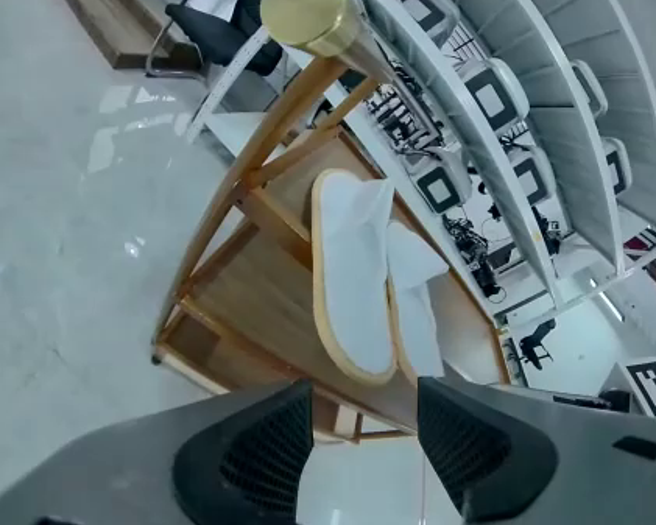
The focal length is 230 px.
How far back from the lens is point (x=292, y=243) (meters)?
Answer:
0.182 meters.
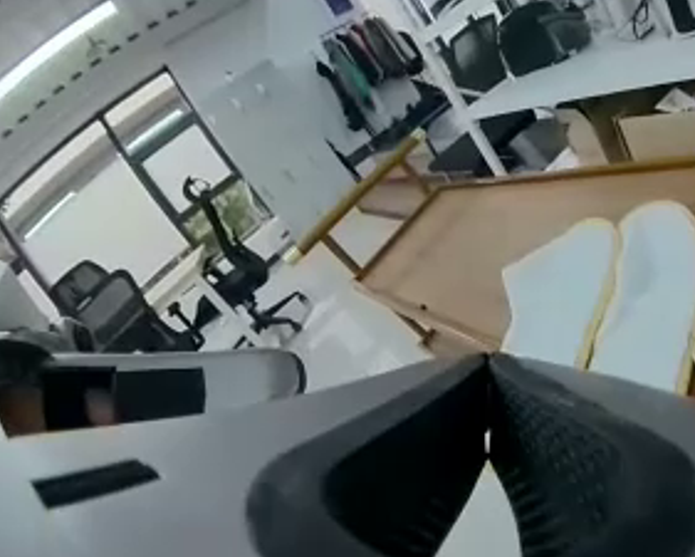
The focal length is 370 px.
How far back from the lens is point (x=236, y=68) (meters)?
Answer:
3.844 meters.
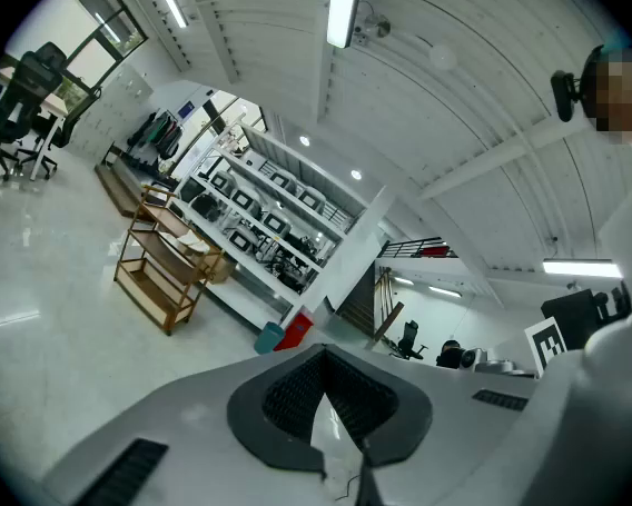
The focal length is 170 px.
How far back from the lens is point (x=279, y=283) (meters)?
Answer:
1.843 meters.
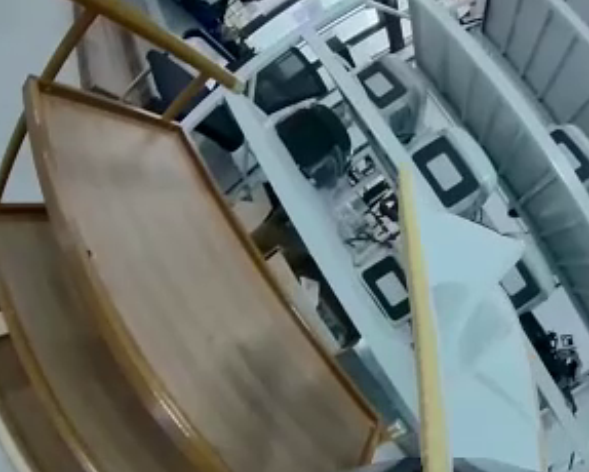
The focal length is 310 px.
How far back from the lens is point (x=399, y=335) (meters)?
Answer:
1.123 meters.
